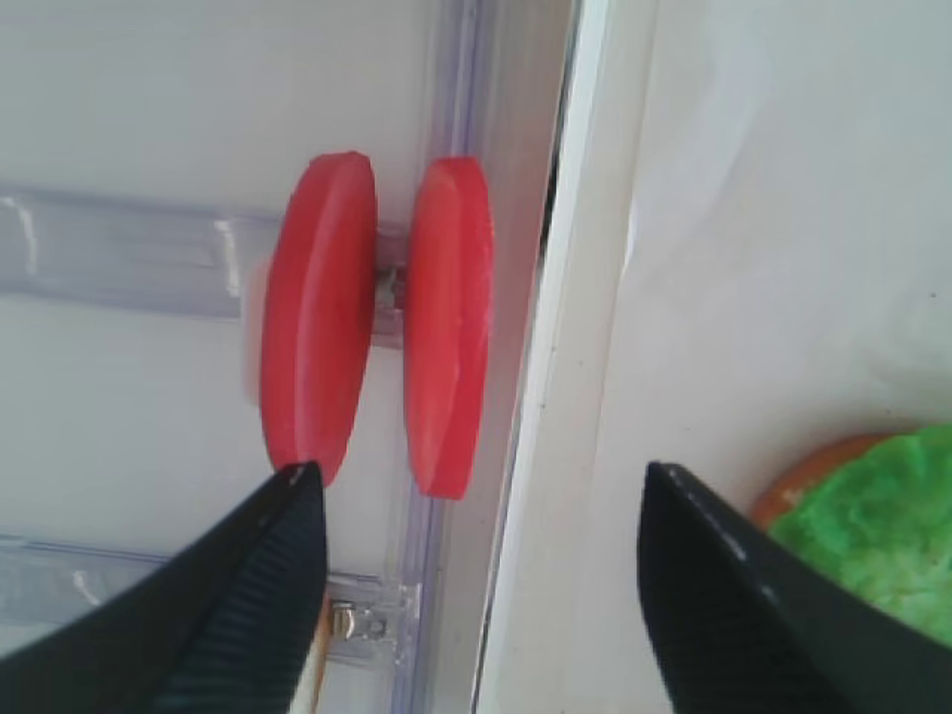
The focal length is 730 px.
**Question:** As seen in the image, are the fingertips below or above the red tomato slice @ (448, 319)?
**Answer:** below

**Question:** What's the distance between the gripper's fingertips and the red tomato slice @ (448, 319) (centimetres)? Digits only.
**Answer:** 3.6

